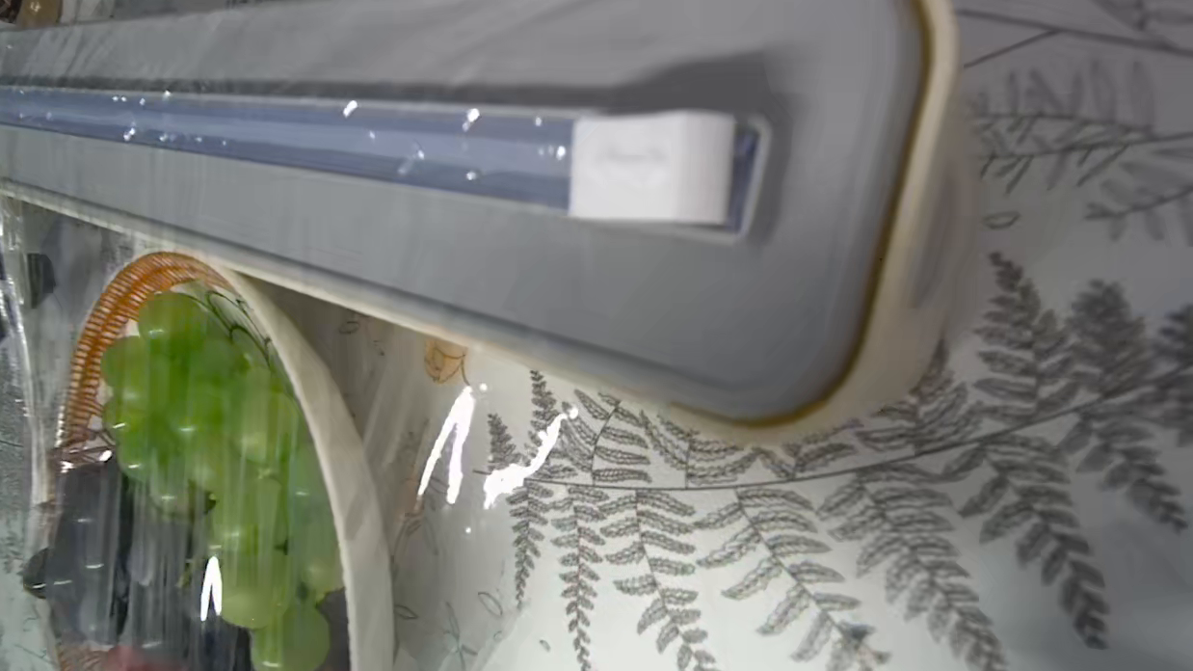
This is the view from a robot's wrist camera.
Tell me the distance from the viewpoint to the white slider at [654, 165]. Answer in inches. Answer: About 3.0 in from the camera.
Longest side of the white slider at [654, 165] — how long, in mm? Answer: I'd guess 20 mm.
